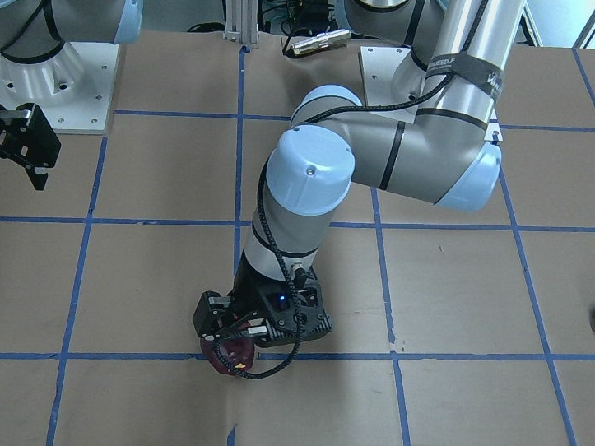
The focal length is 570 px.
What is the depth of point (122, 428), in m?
0.794
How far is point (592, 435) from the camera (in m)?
0.823
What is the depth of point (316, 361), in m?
0.858
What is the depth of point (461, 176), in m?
0.576
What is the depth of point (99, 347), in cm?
84.6
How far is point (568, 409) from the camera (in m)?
0.833
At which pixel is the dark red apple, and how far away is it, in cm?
(239, 352), 78.5 cm
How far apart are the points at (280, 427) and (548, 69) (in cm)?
94.7
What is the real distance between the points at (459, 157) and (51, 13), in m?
0.708
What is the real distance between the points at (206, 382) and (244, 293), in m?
0.242
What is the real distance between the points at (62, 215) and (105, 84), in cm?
30.1
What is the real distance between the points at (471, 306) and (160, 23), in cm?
184.6
